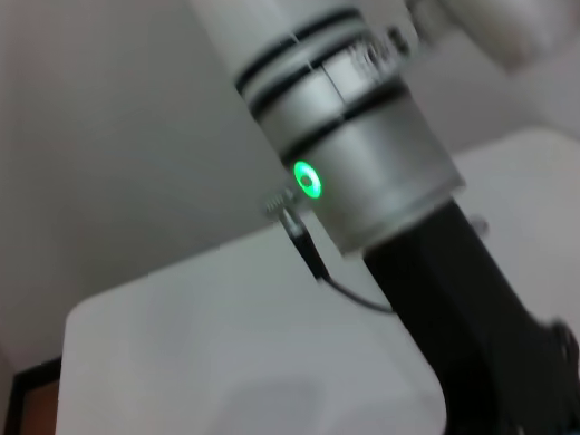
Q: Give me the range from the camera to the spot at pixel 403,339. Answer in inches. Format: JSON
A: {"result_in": 21.3}
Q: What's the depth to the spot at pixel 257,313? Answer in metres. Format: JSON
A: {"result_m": 0.642}
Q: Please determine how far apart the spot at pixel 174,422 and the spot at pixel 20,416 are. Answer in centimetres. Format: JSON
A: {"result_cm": 160.7}
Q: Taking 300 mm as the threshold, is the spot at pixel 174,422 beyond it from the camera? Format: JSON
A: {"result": true}
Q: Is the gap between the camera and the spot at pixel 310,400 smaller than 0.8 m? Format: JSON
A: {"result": true}
